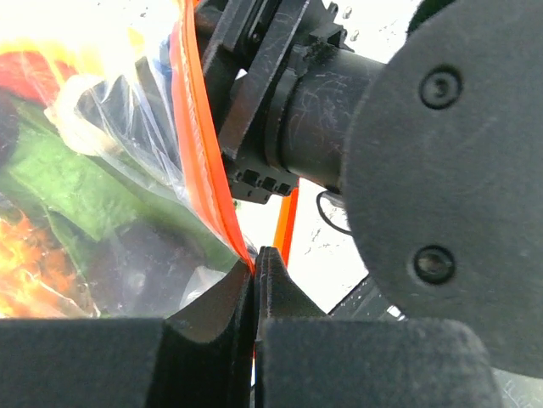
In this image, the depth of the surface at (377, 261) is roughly 0.062 m.
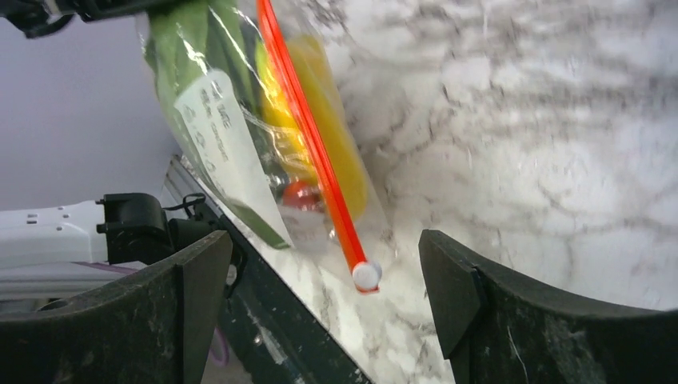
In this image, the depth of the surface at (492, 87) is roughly 0.253 m.
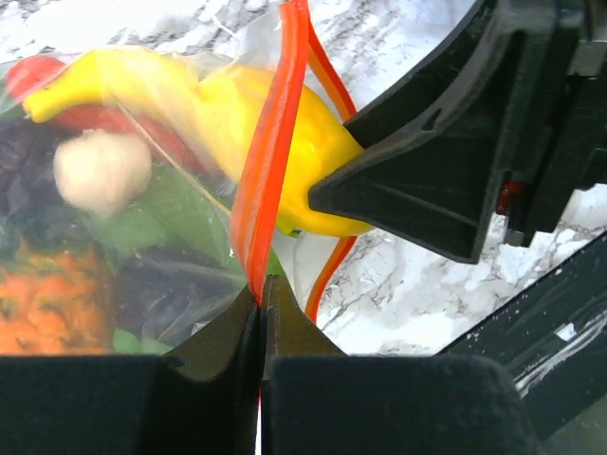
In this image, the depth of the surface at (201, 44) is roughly 0.288 m.
